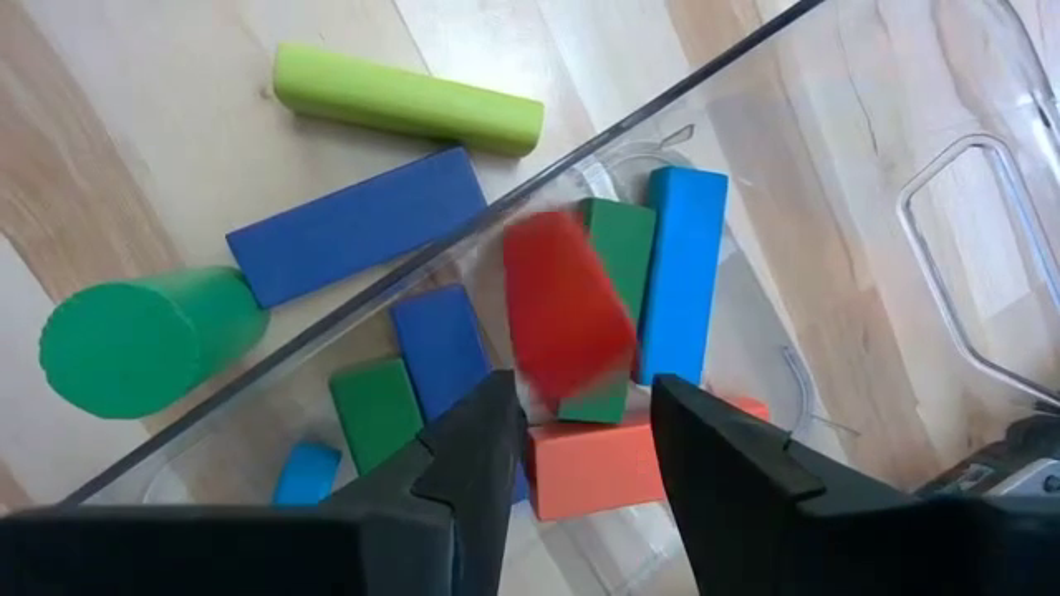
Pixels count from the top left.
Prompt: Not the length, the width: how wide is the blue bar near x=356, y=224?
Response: Looks like 0.024 metres.

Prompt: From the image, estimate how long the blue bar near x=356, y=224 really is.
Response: Somewhere around 0.074 metres.

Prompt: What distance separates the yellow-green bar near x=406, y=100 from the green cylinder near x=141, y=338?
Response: Somewhere around 0.090 metres.

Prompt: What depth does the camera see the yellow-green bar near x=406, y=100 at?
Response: It's 0.153 metres away.

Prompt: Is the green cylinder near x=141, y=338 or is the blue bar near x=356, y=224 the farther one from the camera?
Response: That's the blue bar.

